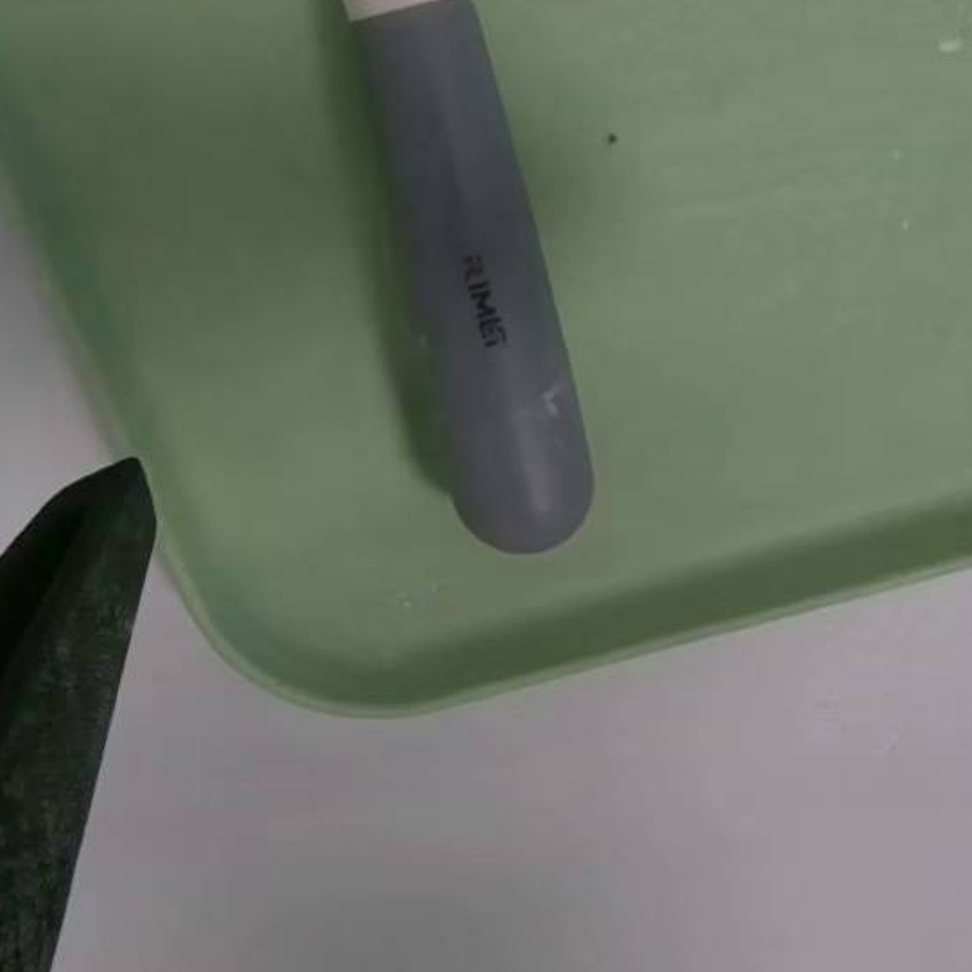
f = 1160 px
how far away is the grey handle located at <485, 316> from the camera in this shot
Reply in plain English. 16.7 cm or so.
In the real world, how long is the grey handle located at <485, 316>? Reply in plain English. Probably 8.1 cm.
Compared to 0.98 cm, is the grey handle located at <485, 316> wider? Yes
